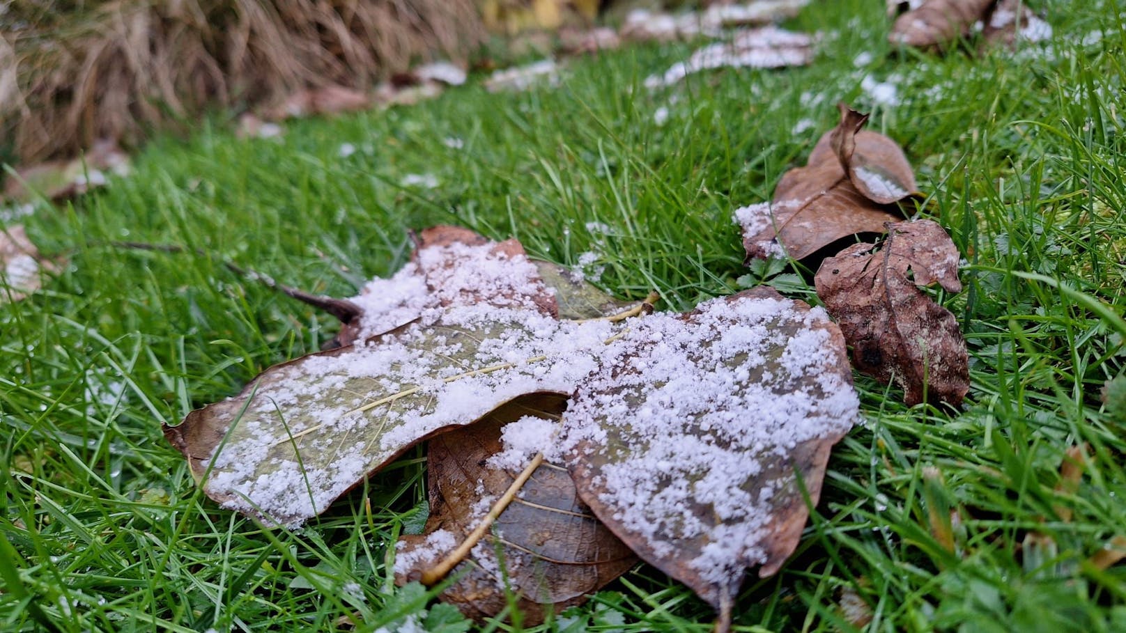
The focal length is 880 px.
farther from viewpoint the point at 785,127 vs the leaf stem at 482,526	point at 785,127
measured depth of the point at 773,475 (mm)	260
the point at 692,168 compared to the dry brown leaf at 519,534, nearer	dry brown leaf at 519,534
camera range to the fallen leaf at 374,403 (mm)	311
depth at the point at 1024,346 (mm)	276
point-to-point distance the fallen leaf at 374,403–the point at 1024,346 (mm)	215
